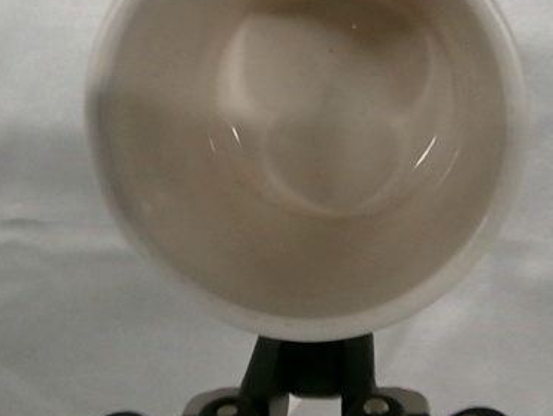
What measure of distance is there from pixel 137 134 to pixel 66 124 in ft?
0.591

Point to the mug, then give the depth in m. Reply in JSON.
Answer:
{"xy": [307, 109], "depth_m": 0.192}

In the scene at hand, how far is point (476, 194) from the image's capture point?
14.0cm

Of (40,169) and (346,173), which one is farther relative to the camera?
(40,169)

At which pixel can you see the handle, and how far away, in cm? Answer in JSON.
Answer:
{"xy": [313, 363], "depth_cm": 15.2}

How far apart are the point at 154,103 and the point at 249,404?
0.079m

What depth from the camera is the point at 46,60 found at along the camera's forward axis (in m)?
0.305

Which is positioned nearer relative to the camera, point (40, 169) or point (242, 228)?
point (242, 228)

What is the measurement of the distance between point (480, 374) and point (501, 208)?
7.54 inches

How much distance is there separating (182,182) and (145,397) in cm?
20.3

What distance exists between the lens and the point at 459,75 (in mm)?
173

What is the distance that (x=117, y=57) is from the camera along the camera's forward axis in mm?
133

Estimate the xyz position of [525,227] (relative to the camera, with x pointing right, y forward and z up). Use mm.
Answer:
(120, 267, -10)

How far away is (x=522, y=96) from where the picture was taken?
0.666 ft

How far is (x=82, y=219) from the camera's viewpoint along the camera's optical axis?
0.319 m

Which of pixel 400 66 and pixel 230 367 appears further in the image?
pixel 230 367

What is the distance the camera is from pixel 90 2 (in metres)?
0.294

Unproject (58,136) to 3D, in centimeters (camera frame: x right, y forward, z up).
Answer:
(-11.1, 31.2, 3.8)

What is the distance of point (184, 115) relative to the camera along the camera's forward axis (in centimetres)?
17.3
